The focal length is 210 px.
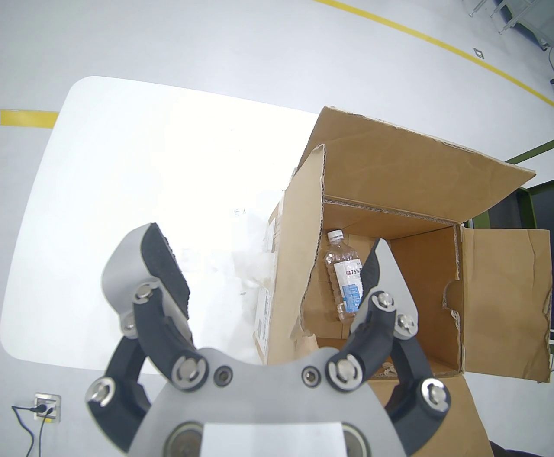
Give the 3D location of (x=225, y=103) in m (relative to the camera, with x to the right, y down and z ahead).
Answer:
(-0.104, -0.301, 0.479)

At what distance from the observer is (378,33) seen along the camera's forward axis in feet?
5.207

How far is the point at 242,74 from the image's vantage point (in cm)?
125.2

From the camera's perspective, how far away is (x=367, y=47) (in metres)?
1.524

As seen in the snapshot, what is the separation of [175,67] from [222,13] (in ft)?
1.976

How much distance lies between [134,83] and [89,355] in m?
0.564

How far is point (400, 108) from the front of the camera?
145.4 centimetres

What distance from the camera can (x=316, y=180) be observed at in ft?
0.565

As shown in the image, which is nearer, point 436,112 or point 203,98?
point 203,98

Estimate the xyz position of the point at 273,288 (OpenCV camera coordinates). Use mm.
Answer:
(5, 74, 264)

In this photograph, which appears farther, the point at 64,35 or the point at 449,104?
the point at 449,104

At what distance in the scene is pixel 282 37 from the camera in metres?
1.377

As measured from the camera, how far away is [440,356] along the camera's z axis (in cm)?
32.1

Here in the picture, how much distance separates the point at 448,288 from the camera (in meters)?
0.333

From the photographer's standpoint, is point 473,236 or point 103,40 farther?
point 103,40

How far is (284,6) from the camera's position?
4.742 feet

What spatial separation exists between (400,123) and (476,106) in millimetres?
1008

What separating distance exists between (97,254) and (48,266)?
0.291 ft

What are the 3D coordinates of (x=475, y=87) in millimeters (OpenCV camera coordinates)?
(1936, -1352, 1734)

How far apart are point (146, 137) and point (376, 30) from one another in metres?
2.201

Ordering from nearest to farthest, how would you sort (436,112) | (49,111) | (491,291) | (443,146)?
(443,146) < (491,291) < (49,111) < (436,112)

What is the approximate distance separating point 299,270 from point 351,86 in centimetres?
169.2

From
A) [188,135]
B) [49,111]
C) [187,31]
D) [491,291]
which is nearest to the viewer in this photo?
[491,291]
